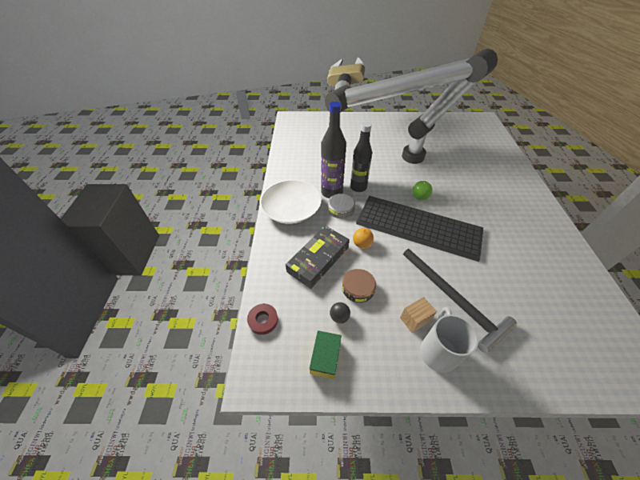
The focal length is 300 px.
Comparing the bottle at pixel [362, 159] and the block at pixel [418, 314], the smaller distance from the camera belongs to the block.
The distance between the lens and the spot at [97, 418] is 1357 mm.
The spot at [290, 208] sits 962 mm from the camera.
